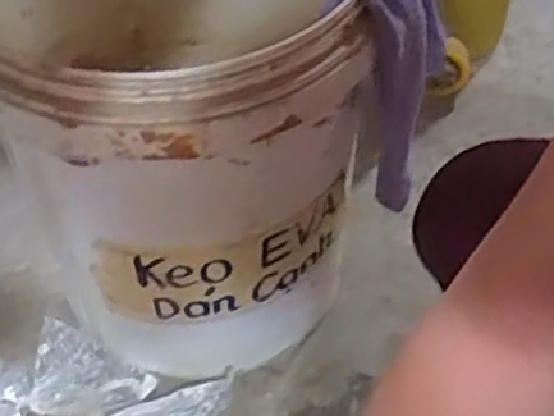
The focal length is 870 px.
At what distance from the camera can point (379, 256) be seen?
86.1cm

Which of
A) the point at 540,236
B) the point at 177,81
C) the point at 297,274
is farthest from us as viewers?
the point at 297,274

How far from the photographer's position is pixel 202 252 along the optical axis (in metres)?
0.62

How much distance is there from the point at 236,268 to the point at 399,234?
0.28m

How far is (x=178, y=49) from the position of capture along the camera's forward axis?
0.81 meters

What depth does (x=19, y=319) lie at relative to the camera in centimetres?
80.6

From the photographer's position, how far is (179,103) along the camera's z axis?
0.50 m

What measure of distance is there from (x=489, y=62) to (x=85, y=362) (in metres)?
0.60

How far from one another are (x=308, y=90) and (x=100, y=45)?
0.31 meters

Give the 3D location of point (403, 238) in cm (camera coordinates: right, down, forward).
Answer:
(12.6, 3.0, 87.8)

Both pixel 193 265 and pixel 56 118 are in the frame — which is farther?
pixel 193 265

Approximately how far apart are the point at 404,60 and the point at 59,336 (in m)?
0.39

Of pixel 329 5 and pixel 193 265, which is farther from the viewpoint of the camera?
pixel 193 265

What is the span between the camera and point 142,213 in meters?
0.60

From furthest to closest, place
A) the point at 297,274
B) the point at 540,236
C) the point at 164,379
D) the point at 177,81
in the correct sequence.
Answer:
the point at 164,379 > the point at 297,274 > the point at 177,81 > the point at 540,236

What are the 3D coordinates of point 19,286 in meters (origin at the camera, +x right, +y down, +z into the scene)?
(-0.247, 0.075, 0.835)

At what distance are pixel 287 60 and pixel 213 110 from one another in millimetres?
53

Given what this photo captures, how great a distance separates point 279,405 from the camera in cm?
76.1

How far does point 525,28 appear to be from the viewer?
1096mm

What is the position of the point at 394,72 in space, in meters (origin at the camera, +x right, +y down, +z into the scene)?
(0.082, -0.095, 0.608)

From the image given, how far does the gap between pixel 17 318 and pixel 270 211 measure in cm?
31.7

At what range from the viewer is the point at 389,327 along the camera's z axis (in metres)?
0.81

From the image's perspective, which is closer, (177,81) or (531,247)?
(531,247)
